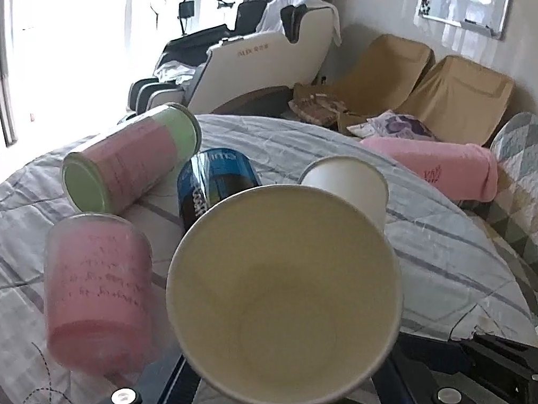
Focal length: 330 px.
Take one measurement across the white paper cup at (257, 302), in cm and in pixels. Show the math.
Real span ≈ 7.0 cm
Edge pixels: (169, 318), (400, 278)
Apparent span = sqrt((400 - 169)^2 + (318 - 278)^2) = 234 px
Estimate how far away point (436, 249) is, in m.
0.271
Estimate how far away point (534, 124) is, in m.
0.884
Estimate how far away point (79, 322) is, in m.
0.118
